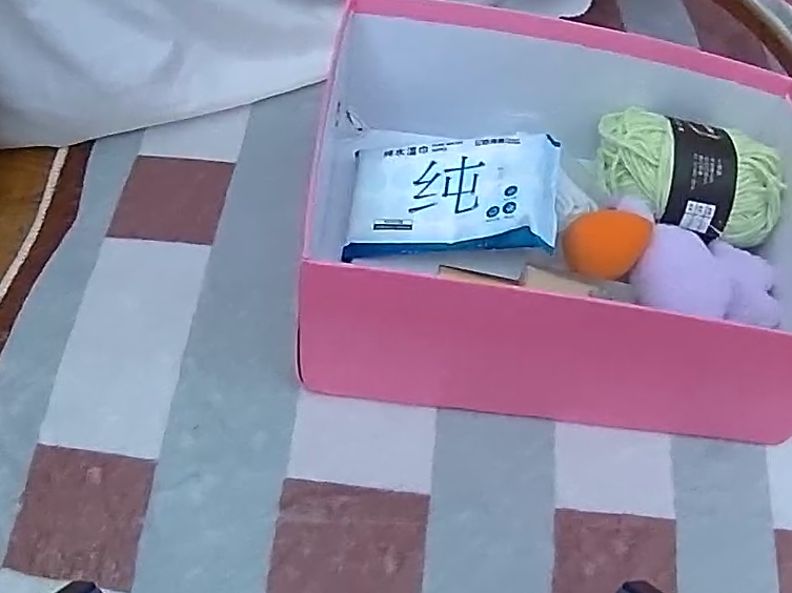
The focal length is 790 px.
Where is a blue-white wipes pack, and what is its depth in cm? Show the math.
Pixel: (450, 198)
Edges: (351, 197), (559, 196)
Apparent span = √((559 - 351)² + (197 - 196)²) = 208 px
True span ≈ 11.8 cm
Distance from the camera = focal length · true span / apparent span = 790 · 11.8 / 208 = 44.8 cm
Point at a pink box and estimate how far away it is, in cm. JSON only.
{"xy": [555, 369], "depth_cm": 36.0}
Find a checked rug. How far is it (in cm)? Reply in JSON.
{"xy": [219, 443], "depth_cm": 38.8}
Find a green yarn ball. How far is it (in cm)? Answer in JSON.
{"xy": [692, 175], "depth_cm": 41.1}
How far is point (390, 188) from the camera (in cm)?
43.9
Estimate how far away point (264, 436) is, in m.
0.39
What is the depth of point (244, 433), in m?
0.39
